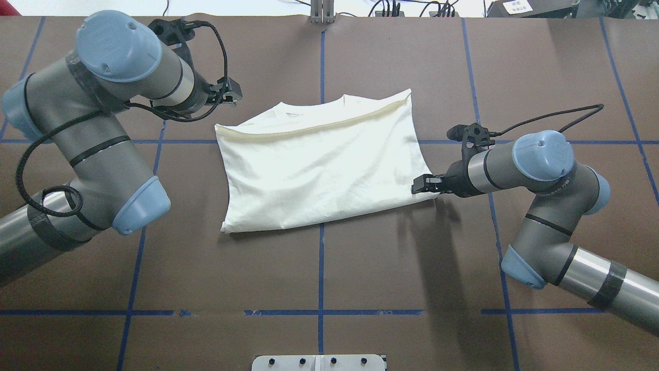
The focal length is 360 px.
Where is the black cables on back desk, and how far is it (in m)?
(387, 6), 1.137 m
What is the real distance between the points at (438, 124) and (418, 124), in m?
0.052
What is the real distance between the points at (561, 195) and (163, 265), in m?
0.784
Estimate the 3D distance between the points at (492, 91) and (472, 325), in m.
0.592
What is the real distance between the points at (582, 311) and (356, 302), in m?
0.479
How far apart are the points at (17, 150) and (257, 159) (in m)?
0.587
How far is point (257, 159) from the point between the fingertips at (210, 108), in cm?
18.3
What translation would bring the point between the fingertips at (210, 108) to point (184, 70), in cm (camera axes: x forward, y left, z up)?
-20.8, -3.3, 0.9
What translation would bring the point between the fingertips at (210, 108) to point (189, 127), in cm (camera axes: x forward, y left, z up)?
19.4, 11.8, -0.6
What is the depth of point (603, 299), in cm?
54.4
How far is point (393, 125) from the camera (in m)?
0.889
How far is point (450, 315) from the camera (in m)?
0.758
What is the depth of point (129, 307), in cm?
75.7
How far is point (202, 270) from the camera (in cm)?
78.8
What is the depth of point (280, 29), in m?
1.027
